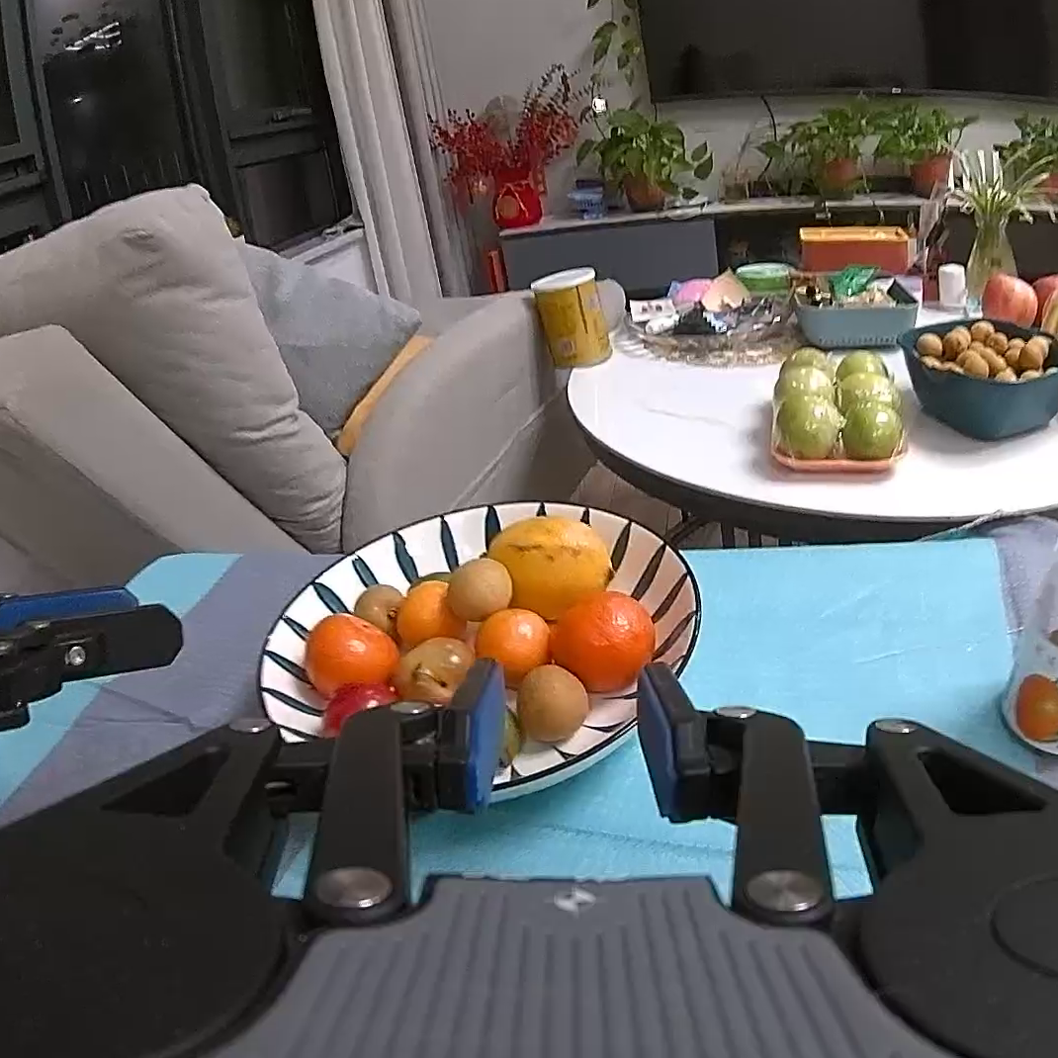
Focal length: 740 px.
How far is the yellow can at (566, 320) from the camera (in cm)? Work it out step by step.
Actual span: about 8.1 cm
Edge pixels: (543, 326), (602, 312)
Span in pixels = sqrt((602 - 543)^2 + (326 - 312)^2) = 61 px
Depth = focal length * actual span / span in pixels = 740 * 8.1 / 61 = 98.3 cm
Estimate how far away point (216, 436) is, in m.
0.562
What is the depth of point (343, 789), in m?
0.072
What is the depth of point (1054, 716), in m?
0.205
